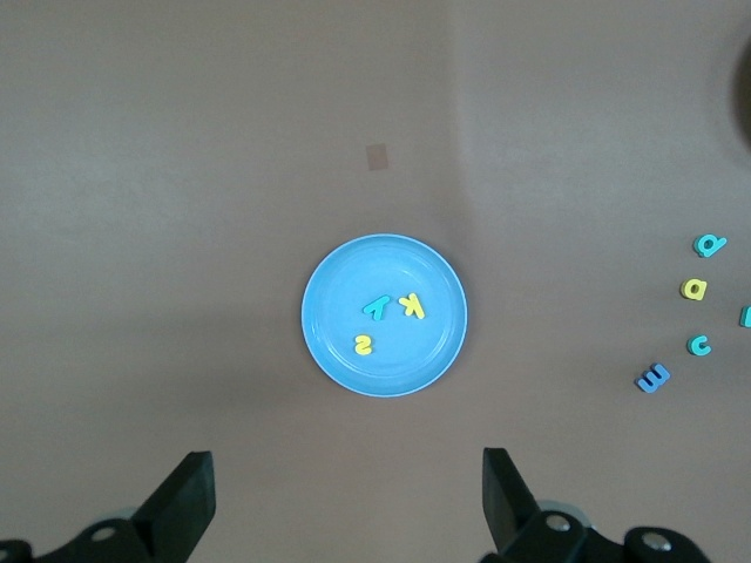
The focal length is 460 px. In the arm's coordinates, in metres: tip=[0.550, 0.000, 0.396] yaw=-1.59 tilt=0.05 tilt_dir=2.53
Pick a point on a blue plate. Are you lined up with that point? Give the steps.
Blue plate: pixel (386, 316)
Going straight down, the gripper lands at: (380, 295)
Error right in the image: about 0.007 m
Error up in the image: about -0.025 m
Image right, in the arm's axes = (cos(yaw), sin(yaw)) = (cos(-1.59), sin(-1.59)) = (-0.019, -1.000)
Image up, in the arm's axes = (-sin(yaw), cos(yaw)) = (1.000, -0.019)
Move = error right * image right + error up * image up = 0.007 * (-0.019, -1.000) + (-0.025) * (1.000, -0.019) = (-0.025, -0.007) m
Target = tip + move = (0.550, 0.000) + (-0.025, -0.007) = (0.525, -0.007) m
Distance to move = sqrt((-0.025)^2 + (-0.007)^2) = 0.026 m
Lined up (within 0.02 m)? 0.026 >= 0.02, so no
